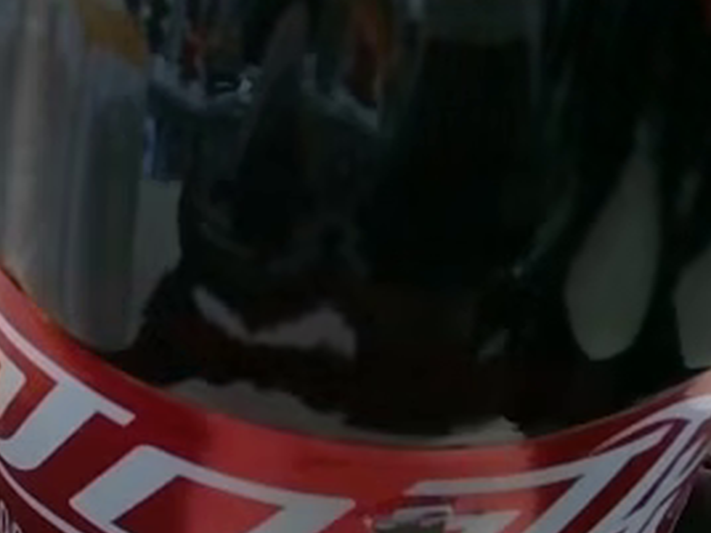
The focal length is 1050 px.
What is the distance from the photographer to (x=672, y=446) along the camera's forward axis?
0.063 m

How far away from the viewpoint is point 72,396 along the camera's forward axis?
57mm

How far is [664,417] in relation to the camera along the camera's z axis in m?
0.060

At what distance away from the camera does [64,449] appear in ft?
0.192
